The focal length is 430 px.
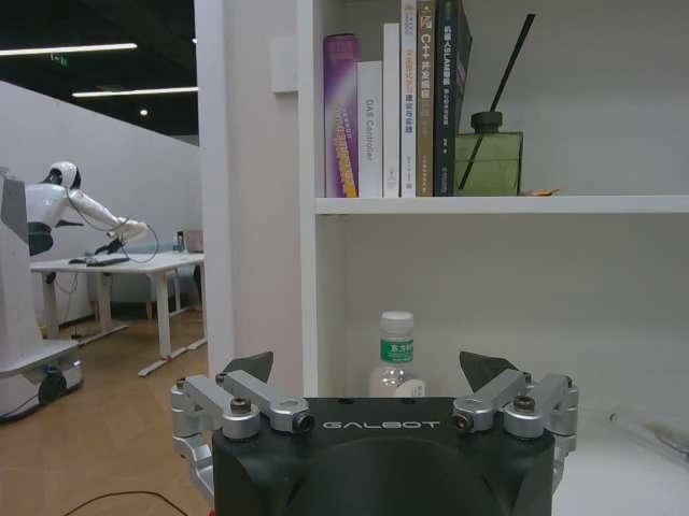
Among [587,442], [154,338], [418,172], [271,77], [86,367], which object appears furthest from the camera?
[154,338]

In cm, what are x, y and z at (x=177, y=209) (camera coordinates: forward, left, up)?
(547.2, 219.5, 71.4)

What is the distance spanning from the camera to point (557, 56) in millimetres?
646

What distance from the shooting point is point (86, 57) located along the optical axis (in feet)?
19.38

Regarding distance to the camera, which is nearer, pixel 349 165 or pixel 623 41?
pixel 349 165

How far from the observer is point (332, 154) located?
1.759ft

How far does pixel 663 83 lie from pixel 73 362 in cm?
303.7

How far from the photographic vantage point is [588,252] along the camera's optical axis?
67.5 cm

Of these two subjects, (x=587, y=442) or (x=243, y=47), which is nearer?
(x=587, y=442)

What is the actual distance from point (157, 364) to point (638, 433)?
118.46 inches

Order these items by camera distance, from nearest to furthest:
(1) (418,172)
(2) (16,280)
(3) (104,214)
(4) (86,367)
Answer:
(1) (418,172) → (2) (16,280) → (3) (104,214) → (4) (86,367)

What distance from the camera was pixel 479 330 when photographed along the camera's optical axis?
28.08 inches

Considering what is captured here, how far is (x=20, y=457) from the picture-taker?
1.90 m

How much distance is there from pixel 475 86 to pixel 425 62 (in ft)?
0.68

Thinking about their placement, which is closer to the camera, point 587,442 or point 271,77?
point 587,442

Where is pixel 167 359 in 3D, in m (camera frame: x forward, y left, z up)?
(3.099, 1.316, -0.706)

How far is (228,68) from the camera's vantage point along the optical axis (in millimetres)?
733

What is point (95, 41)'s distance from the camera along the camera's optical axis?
558.8 centimetres

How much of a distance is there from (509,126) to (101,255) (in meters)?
3.21

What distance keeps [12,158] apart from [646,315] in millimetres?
4303

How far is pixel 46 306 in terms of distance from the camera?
10.345 ft

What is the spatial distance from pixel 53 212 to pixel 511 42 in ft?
8.94

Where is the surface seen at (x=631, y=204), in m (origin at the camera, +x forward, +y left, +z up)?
(0.438, -0.298, 0.062)
